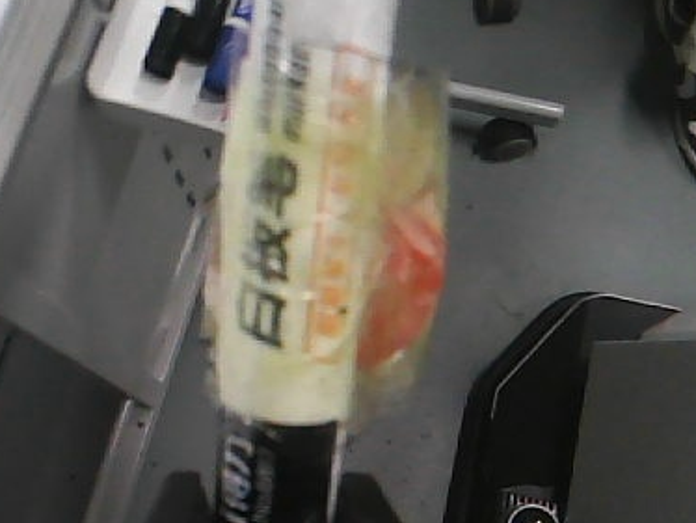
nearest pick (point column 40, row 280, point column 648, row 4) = Point column 40, row 280
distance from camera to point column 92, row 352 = 507mm
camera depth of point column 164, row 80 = 443mm
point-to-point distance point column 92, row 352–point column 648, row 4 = 982mm
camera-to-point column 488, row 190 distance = 1164mm
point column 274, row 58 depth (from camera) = 91mm
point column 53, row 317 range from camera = 433mm
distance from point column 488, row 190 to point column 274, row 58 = 1089mm
